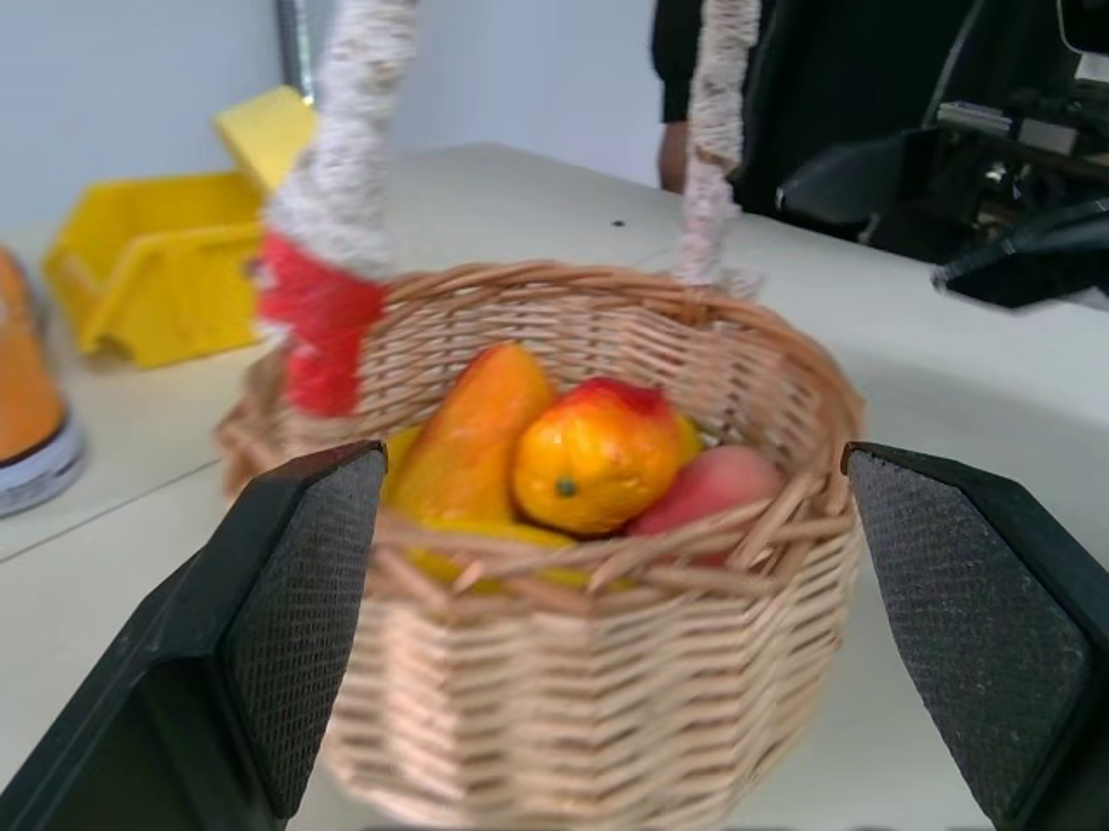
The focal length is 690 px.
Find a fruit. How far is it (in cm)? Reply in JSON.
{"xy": [598, 457], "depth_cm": 21.7}
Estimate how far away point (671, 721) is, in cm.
16.8
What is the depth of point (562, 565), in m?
0.14
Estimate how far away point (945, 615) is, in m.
0.08
